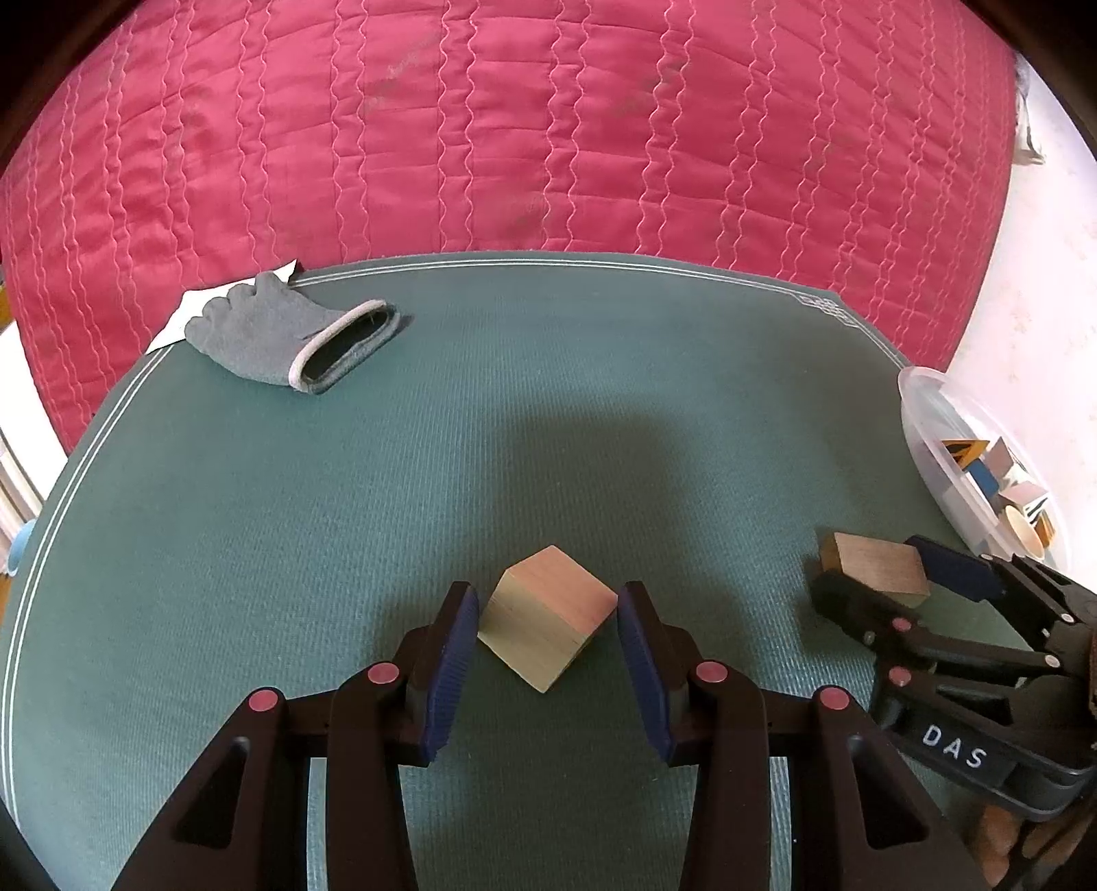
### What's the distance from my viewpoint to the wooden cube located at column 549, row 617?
11 centimetres

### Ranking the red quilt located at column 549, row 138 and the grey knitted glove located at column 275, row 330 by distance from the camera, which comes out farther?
the red quilt

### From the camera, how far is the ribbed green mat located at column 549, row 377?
22 centimetres

